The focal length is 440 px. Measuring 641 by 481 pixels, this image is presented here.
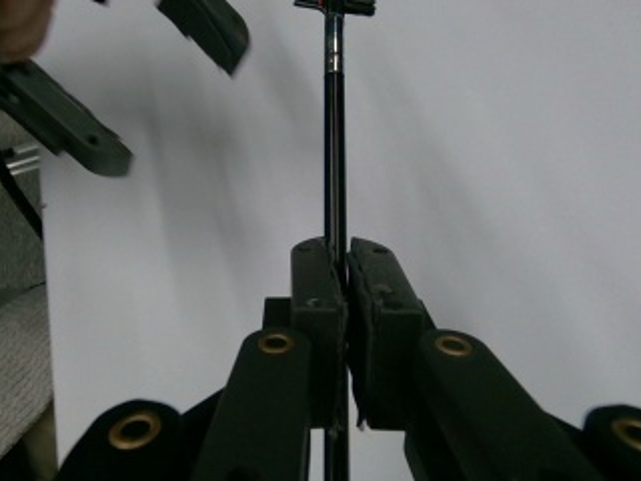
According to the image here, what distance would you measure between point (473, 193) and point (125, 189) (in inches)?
7.85

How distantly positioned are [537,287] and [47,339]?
1.063 feet

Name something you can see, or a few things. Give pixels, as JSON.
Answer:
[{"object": "brush handle", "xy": [333, 151]}]

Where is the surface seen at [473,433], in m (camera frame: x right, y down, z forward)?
(0.018, 0.023, 0.052)

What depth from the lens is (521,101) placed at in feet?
0.879

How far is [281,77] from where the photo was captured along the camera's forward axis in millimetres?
290

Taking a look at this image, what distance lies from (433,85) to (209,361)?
0.212 meters

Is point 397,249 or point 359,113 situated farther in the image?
point 359,113

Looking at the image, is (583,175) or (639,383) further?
(583,175)

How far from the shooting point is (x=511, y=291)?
0.700 feet

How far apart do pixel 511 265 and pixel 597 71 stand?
0.491ft

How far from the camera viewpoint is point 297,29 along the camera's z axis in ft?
1.019

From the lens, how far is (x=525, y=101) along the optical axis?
0.879ft

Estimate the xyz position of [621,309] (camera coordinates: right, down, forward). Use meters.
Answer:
(0.138, 0.032, 0.207)

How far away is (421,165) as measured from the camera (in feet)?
0.822

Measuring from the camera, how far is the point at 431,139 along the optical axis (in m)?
0.259

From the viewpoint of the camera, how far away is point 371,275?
83 mm

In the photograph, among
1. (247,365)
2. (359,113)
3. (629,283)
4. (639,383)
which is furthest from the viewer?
(359,113)
